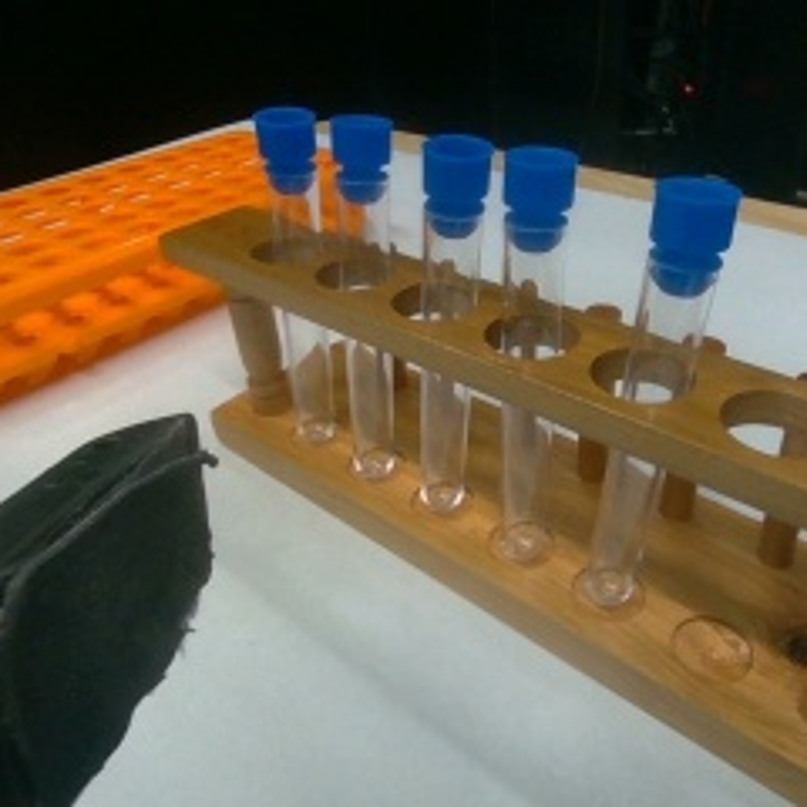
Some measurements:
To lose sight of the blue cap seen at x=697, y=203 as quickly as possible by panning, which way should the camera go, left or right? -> left
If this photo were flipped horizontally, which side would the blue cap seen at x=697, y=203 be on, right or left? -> left
